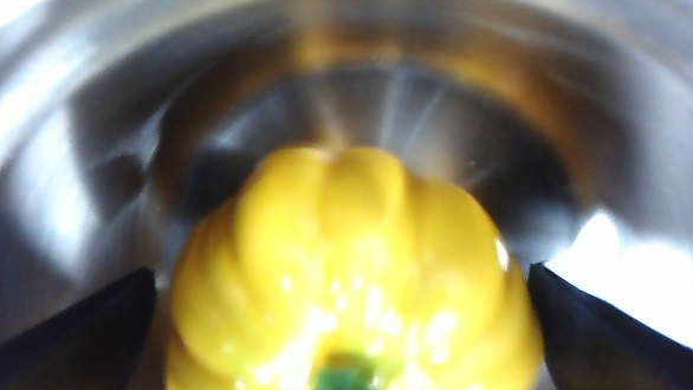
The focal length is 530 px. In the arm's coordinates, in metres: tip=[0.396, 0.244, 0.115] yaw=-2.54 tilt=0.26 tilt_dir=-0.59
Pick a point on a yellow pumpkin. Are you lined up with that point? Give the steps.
Yellow pumpkin: pixel (355, 274)
Where the gripper would land: (344, 283)
Gap right in the picture ≈ 0.005 m
Gap up in the picture ≈ 0.014 m
Picture right, in the arm's axes = (cos(yaw), sin(yaw)) = (cos(-2.54), sin(-2.54)) = (-0.824, -0.566)
Picture up, in the arm's axes = (-sin(yaw), cos(yaw)) = (0.566, -0.824)
Move = gap right · picture right + gap up · picture up = 0.005 · (-0.824, -0.566) + 0.014 · (0.566, -0.824) = (0.004, -0.014) m
New position = tip + move = (0.396, 0.244) + (0.004, -0.014) = (0.400, 0.230) m
Distance to move = √(0.004² + (-0.014)²) = 0.015 m
Lined up (within 0.02 m)? 0.015 < 0.02, so yes
